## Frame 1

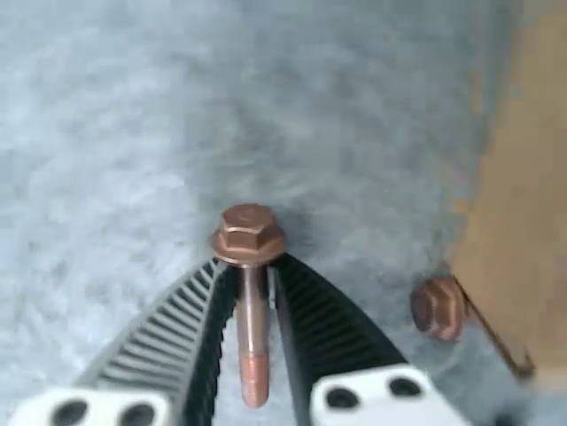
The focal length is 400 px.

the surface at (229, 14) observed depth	9.5 cm
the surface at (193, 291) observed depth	10.2 cm
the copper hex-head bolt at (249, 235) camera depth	10.3 cm
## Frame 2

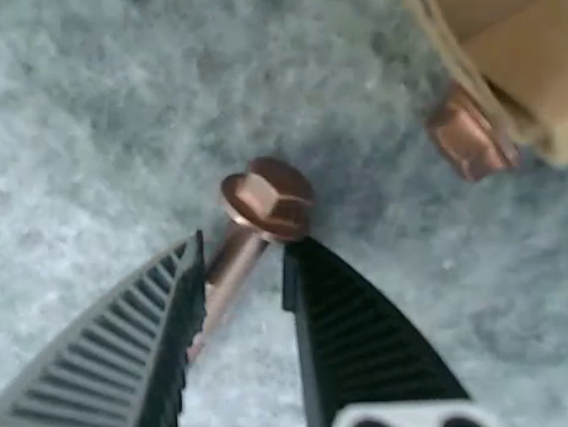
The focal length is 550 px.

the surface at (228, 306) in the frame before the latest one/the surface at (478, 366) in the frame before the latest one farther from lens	the surface at (478, 366) in the frame before the latest one
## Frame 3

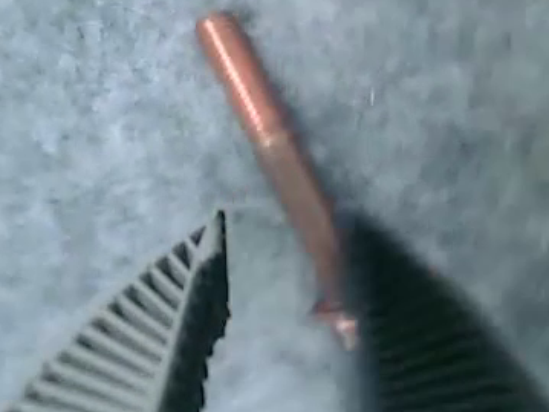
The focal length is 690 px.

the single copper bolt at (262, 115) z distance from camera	13.3 cm
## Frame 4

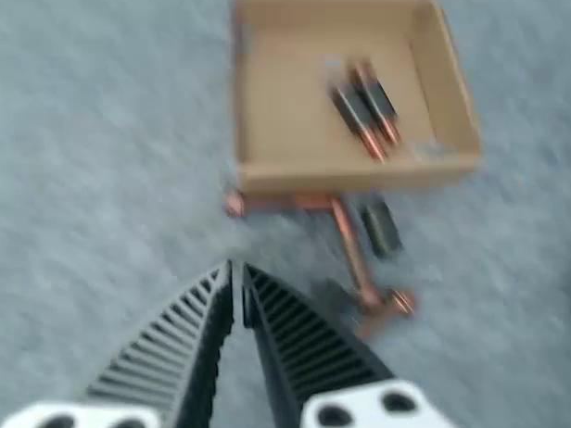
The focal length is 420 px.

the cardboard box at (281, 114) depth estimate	30.8 cm
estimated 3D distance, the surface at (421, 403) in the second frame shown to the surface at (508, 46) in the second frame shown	8.4 cm
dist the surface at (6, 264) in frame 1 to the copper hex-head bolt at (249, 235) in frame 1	7.7 cm
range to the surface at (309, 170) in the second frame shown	15.0 cm
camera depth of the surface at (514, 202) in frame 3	13.8 cm
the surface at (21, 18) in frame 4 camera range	33.2 cm
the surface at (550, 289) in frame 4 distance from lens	26.7 cm
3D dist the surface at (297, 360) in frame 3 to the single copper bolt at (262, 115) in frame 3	5.1 cm
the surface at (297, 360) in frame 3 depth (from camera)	14.4 cm
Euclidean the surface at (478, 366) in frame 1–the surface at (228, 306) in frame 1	8.5 cm
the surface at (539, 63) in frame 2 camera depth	11.7 cm
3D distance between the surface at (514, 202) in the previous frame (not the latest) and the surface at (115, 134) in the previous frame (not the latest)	8.2 cm
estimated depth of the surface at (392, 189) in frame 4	28.1 cm
